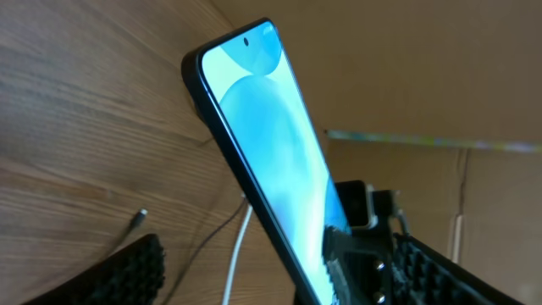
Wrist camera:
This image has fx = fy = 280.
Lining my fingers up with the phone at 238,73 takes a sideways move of 12 millimeters left.
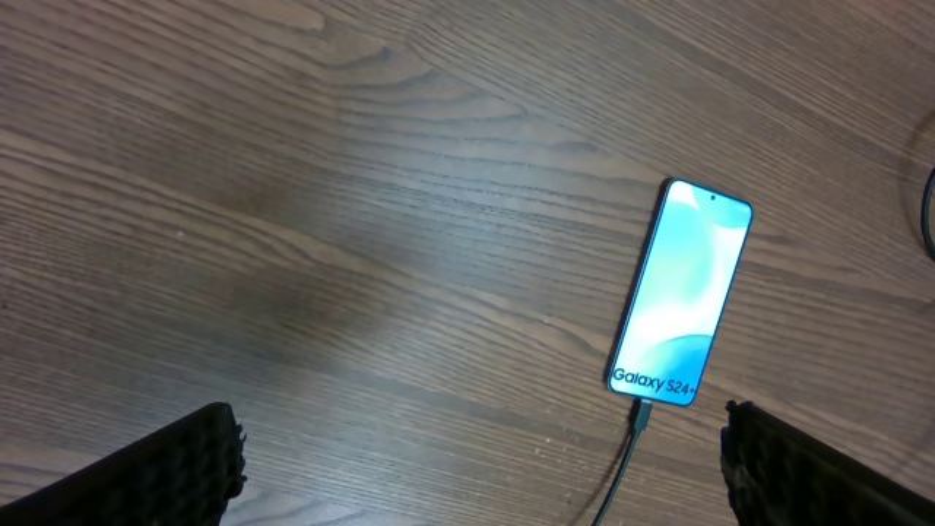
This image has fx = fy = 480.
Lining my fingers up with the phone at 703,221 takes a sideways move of 167 millimeters right.
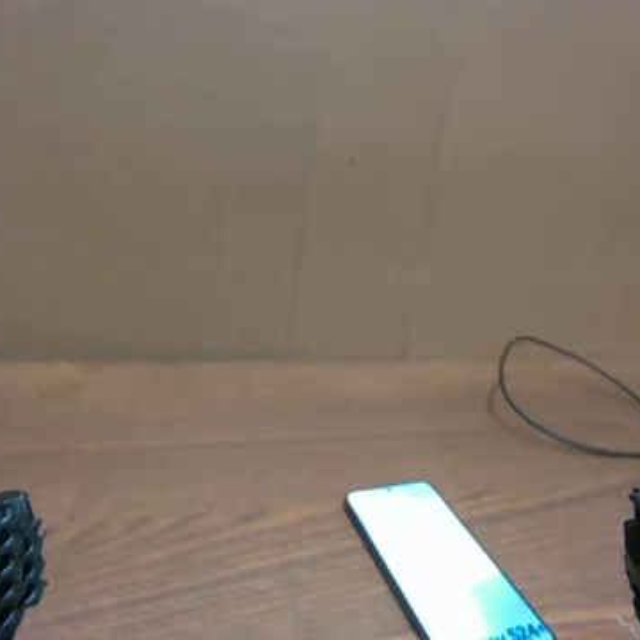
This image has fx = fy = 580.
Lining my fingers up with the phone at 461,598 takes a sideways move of 89 millimeters right.
